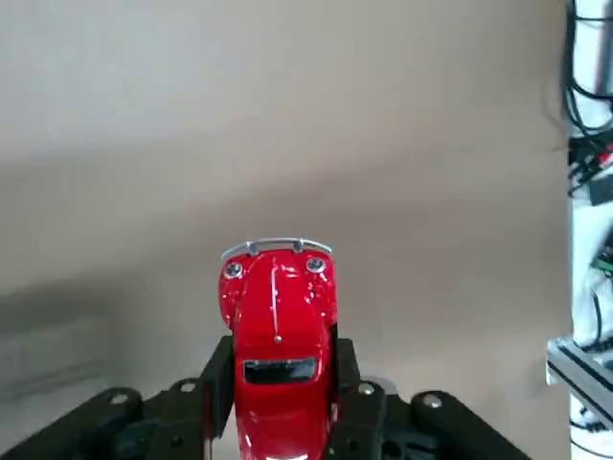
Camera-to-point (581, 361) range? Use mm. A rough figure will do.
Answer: 480mm
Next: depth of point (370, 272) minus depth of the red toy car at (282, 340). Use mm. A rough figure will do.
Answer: 324mm
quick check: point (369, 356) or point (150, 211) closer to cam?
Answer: point (150, 211)
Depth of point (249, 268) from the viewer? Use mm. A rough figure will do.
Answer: 142mm
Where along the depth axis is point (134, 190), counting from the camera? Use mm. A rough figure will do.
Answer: 397mm
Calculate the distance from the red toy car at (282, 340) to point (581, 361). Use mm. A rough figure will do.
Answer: 523mm
